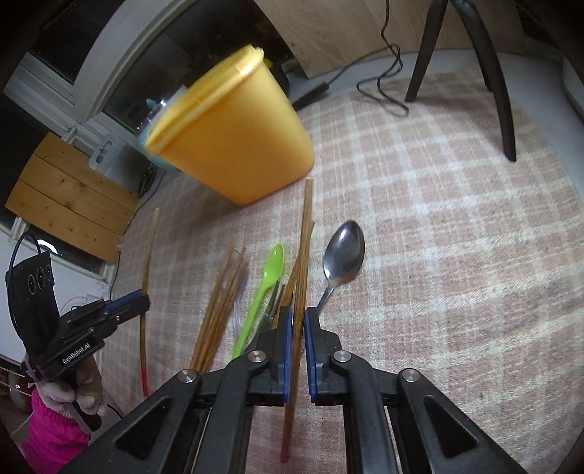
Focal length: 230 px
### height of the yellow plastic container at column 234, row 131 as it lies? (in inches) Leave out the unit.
5.6

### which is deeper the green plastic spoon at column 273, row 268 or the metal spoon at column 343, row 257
green plastic spoon

